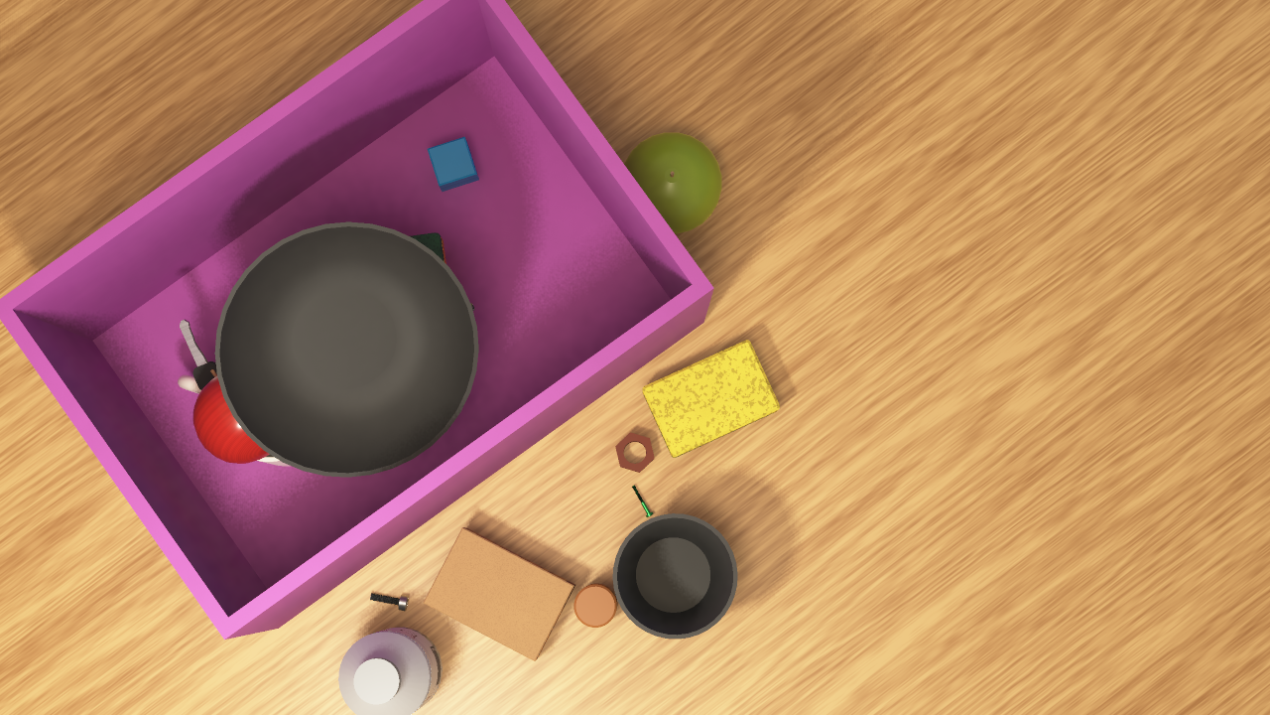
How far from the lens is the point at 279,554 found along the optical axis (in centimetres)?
167.1

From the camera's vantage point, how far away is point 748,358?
5.436 ft

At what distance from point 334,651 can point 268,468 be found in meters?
0.141

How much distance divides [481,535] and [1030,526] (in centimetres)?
39.8

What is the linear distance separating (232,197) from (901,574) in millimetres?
547

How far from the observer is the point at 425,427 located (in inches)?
61.30

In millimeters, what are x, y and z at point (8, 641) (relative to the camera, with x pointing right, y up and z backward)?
(-453, -205, -1669)

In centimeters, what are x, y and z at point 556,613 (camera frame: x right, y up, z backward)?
(-5.6, -18.0, -162.5)

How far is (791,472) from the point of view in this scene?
5.507 feet

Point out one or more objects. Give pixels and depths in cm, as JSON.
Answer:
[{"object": "nut", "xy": [631, 439], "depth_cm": 166.7}, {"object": "block", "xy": [452, 164], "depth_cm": 166.6}]

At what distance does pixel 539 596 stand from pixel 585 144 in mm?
332

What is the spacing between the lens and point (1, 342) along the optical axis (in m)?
1.687

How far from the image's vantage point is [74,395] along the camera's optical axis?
1.469 m

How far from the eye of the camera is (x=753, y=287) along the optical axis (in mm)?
1690

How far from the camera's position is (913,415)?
5.518ft

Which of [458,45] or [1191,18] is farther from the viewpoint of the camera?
[1191,18]
